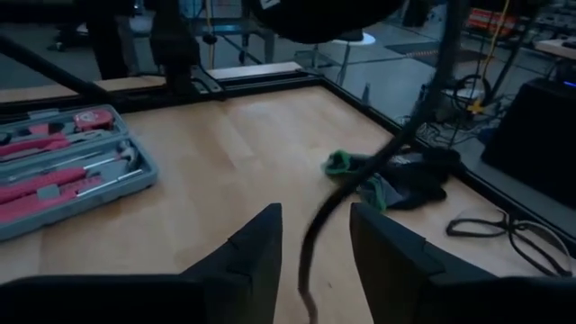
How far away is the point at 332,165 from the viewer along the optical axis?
1.588 ft

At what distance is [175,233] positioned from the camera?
371 millimetres

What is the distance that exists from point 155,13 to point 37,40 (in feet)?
13.363

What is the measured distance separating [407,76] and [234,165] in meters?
3.503

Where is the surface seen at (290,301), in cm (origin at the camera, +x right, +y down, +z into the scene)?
(-0.1, 14.8, 31.5)

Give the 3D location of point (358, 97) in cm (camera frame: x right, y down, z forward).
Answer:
(16.9, -16.5, 72.8)

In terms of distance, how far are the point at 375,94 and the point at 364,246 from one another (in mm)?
3123

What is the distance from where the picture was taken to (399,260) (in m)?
0.069

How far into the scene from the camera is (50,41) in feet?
11.124

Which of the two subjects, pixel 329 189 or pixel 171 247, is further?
pixel 329 189

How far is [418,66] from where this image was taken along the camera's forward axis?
3830 mm

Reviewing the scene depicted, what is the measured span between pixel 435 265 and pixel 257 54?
351.3 centimetres

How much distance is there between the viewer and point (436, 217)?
0.441m

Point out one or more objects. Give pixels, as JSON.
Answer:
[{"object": "cord", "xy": [360, 181]}]

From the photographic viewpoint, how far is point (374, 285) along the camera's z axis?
84 millimetres

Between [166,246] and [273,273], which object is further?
[166,246]

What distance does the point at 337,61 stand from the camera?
3.488 meters

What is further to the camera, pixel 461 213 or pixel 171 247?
pixel 461 213
